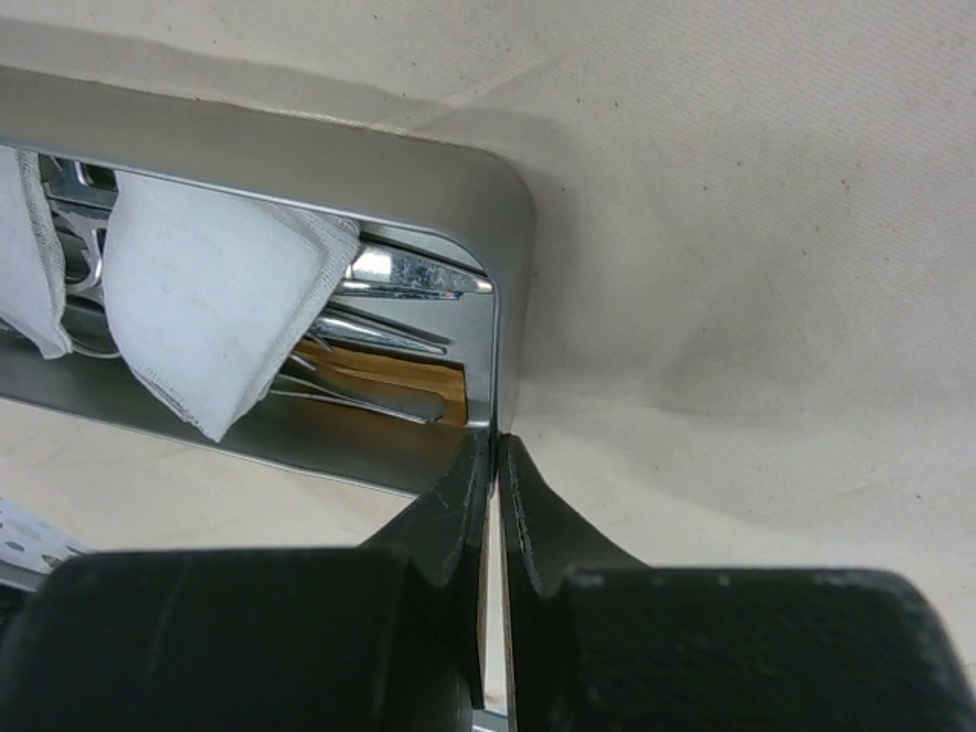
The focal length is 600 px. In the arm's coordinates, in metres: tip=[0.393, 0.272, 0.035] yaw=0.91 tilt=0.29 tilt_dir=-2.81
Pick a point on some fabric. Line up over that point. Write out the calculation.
Fabric: pixel (215, 278)
Going straight down, the gripper lands at: (510, 400)
Offset right in the image ≈ -0.062 m
Offset up in the image ≈ 0.042 m
Image right, in the arm's axes = (cos(yaw), sin(yaw)) = (cos(0.91), sin(0.91)) = (0.614, 0.790)
Image up, in the arm's axes = (-sin(yaw), cos(yaw)) = (-0.790, 0.614)
Move = offset right · image right + offset up · image up = -0.062 · (0.614, 0.790) + 0.042 · (-0.790, 0.614) = (-0.071, -0.023) m
Goal = tip + move = (0.393, 0.272) + (-0.071, -0.023) = (0.322, 0.249) m
Length of the move = √((-0.071)² + (-0.023)²) = 0.075 m
Lined up to begin with (within 0.02 m)? 0.075 ≥ 0.02, so no
